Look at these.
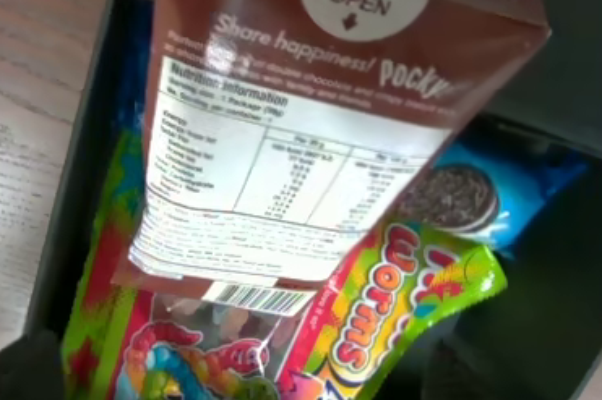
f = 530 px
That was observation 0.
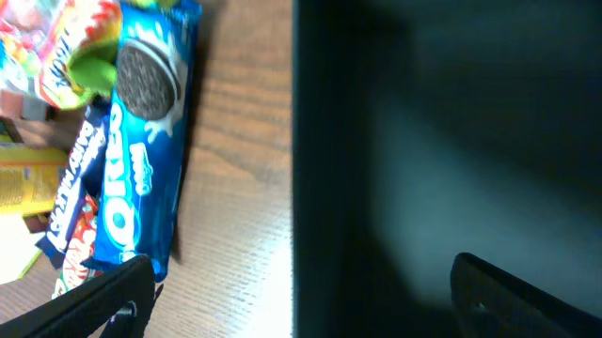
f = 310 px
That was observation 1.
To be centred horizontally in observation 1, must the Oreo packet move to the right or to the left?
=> right
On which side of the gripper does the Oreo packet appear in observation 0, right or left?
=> right
